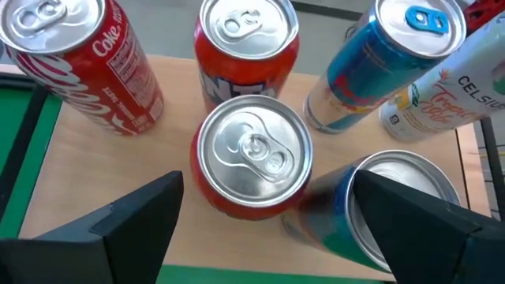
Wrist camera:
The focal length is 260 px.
1. To place a cup beside the red can at column 252, row 154 on the side away from the Coca-Cola can at column 87, row 63, should it go left or right of the red can at column 252, row 154 in the image?
right
2. If this photo is mirrored horizontally, which side of the blue can at column 341, row 207 will the orange-red can at column 246, row 39 be on, left or right?
right
3. Which gripper side, left or right, should face the Coca-Cola can at column 87, row 63 for a sideways push, as the camera sees it?
left
4. Scanning the photo from the right edge inward, does the blue can at column 341, row 207 show up earlier than the orange-red can at column 246, row 39?
yes
